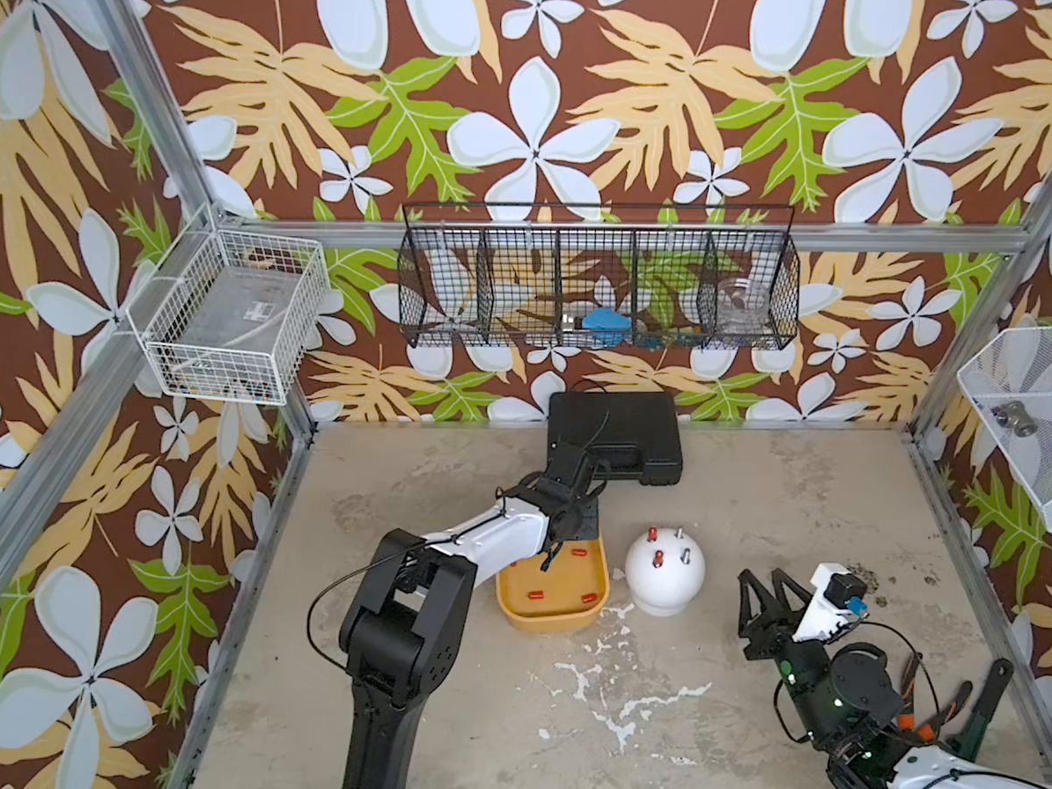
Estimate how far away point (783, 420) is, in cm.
126.5
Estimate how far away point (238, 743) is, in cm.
86.3
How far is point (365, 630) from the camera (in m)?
0.572
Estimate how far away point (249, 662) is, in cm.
93.8
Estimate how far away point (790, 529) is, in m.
1.087
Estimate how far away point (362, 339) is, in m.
1.116
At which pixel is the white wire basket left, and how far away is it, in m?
(250, 332), 0.834 m
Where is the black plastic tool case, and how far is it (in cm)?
(588, 433), 115.8 cm
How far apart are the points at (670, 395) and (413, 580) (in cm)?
73.1
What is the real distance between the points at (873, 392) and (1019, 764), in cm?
66.0
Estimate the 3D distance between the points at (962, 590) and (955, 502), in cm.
22.1
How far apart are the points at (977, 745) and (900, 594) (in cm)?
23.5
